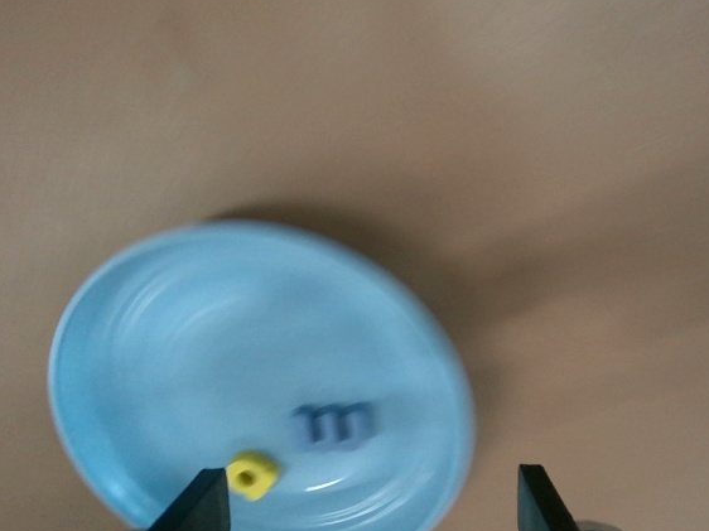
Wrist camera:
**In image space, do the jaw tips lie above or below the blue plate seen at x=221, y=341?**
below

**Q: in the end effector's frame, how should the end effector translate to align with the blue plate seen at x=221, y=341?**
3.0 inches left, 1.3 inches up

